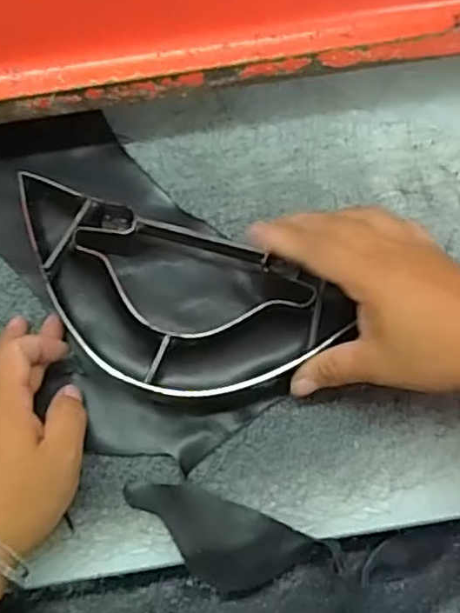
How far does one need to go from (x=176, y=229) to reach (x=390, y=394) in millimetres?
173

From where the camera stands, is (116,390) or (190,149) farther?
(190,149)

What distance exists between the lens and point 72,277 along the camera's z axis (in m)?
0.432

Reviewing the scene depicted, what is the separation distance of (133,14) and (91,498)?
11.85 inches

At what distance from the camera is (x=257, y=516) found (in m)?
0.388

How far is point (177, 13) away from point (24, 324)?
0.225m

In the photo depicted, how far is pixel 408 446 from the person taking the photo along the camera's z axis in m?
0.411

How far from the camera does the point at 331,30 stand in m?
0.445

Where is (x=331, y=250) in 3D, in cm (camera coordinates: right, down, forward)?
(5.6, -3.2, 37.3)

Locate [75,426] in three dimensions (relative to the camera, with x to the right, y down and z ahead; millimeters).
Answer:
(-89, 68, 368)

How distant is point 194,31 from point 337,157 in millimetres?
140

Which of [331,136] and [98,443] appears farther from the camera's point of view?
[331,136]

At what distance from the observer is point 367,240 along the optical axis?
384 mm

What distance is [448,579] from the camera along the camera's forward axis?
418 mm

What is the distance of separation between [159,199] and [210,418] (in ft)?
0.537

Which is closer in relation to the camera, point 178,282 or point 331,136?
point 178,282

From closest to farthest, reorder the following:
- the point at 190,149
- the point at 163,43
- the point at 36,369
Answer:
the point at 36,369, the point at 163,43, the point at 190,149

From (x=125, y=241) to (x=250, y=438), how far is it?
15.7cm

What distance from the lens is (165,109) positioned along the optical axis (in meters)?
0.504

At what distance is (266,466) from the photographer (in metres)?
0.404

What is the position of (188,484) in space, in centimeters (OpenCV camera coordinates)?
(-2.6, 10.7, 39.5)

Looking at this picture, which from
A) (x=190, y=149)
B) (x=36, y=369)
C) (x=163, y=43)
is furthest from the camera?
(x=190, y=149)

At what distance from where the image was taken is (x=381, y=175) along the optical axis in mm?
486
